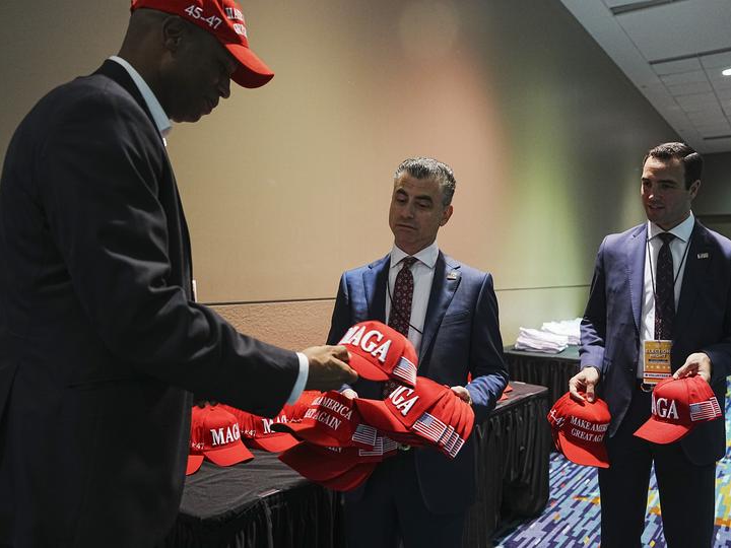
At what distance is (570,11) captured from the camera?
18.1ft

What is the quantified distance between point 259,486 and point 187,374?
959mm

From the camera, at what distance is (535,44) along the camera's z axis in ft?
16.2

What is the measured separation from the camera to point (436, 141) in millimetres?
3640

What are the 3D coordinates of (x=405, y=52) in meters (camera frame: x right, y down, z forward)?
(0.23, -1.26, 3.31)

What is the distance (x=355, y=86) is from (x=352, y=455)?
6.75 ft

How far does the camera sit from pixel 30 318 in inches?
30.3

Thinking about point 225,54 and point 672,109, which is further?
point 672,109

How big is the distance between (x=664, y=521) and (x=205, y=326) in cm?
157

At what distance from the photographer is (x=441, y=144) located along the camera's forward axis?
12.2 ft

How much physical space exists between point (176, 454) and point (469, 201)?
134 inches

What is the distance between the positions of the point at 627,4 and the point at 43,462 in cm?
599

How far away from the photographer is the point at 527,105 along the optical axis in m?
4.83

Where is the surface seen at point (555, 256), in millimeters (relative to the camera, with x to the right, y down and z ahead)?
(1837, -171, 5607)

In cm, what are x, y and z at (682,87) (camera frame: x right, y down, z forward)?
(425, -249, 774)

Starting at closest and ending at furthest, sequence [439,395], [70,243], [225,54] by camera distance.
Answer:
[70,243], [225,54], [439,395]

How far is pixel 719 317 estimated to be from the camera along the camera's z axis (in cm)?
171

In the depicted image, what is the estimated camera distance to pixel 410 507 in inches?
56.5

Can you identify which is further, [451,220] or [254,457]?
[451,220]

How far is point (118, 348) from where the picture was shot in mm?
735

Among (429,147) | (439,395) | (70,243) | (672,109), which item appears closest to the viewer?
(70,243)

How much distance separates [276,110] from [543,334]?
278 cm
